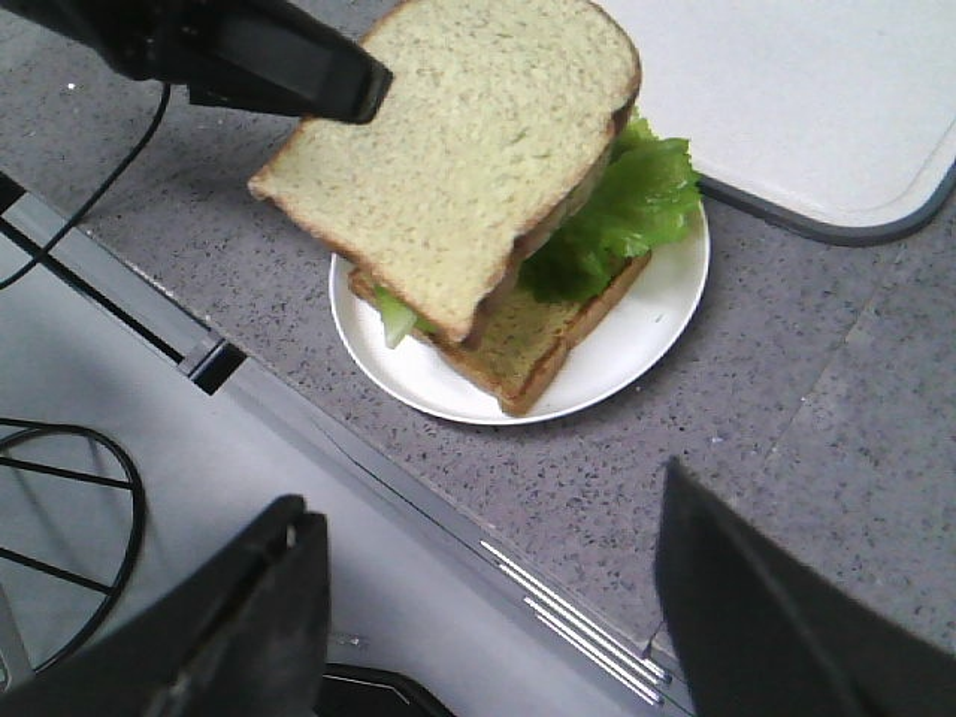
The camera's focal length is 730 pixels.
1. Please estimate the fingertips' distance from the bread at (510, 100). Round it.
19 cm
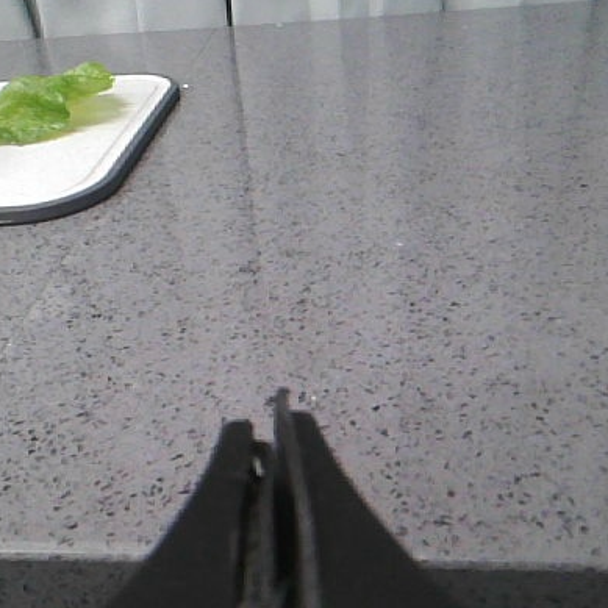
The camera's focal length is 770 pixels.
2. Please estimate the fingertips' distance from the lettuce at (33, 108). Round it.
40 cm
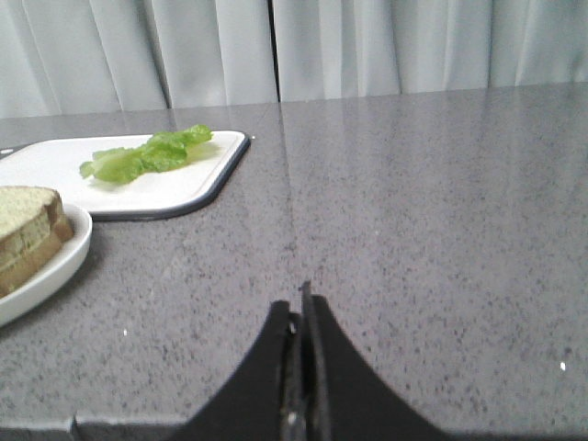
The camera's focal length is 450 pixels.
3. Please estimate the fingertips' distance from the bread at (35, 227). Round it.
27 cm
